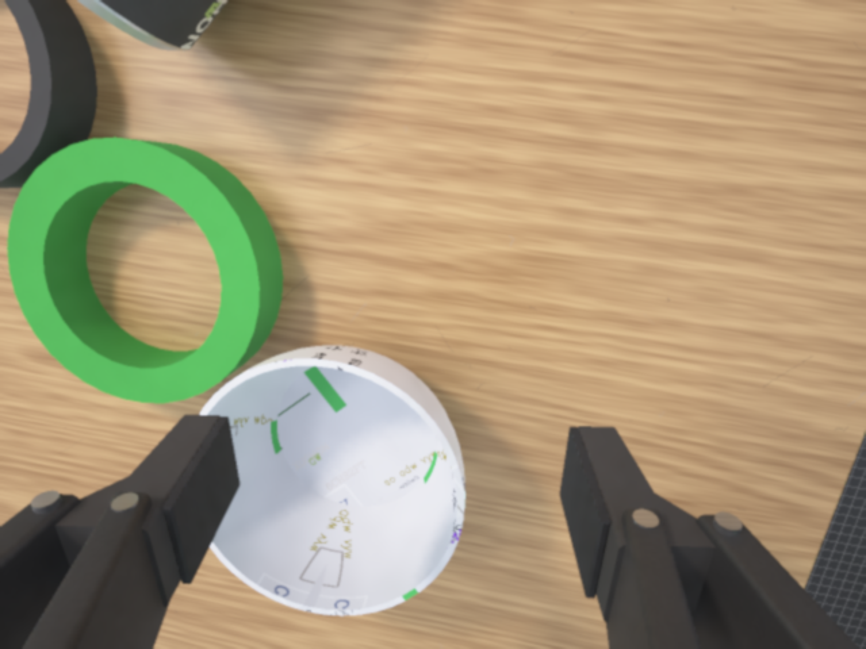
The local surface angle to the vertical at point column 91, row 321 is 0 degrees.
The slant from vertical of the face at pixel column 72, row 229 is 0 degrees.
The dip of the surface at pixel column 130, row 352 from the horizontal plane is 90 degrees.
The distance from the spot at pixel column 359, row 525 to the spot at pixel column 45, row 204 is 18.7 cm.
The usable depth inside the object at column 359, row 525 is 4.9 cm.
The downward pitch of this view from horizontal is 73 degrees.
